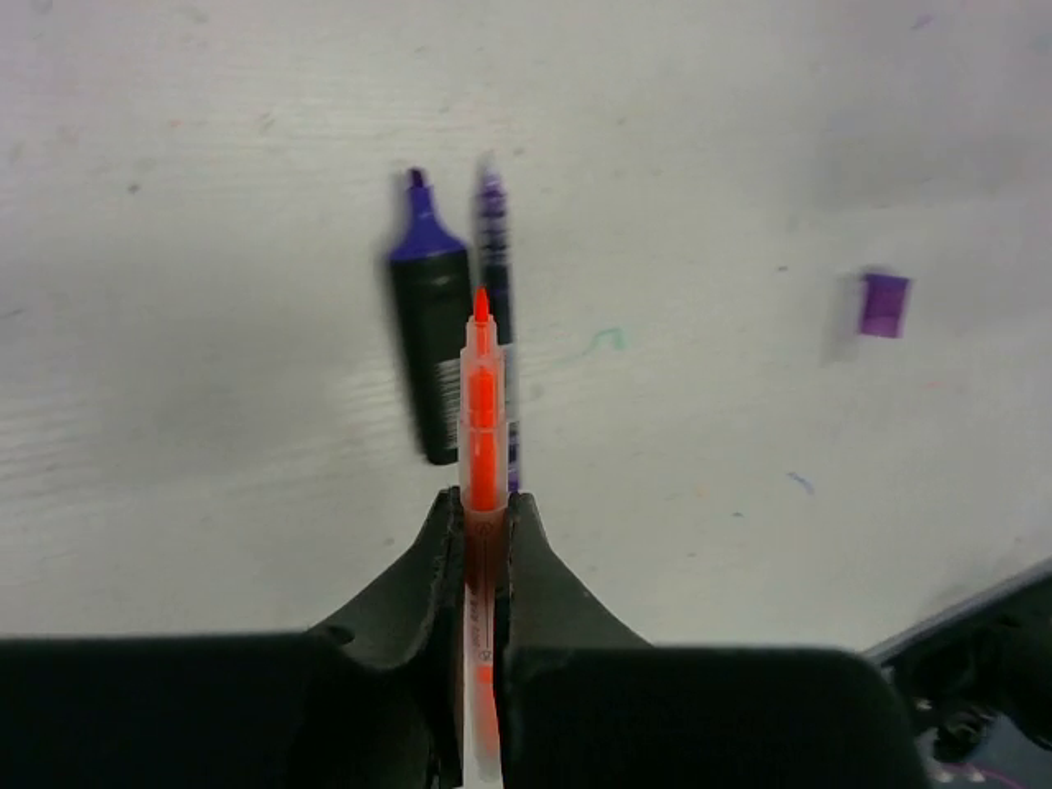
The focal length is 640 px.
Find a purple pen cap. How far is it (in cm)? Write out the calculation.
Location: (885, 288)
Endpoints: (880, 336), (887, 274)
Span in the image = √((887 − 880)² + (336 − 274)²) = 62 px
Real span ≈ 3.1 cm
Depth = focal length × real span / span in the image = 640 × 3.1 / 62 = 32.0 cm
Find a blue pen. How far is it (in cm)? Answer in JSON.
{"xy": [490, 196], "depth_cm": 22.3}
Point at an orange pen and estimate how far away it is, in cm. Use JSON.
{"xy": [484, 419], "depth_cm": 12.0}
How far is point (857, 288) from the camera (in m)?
0.322
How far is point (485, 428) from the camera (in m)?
0.120
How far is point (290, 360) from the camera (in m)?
0.207
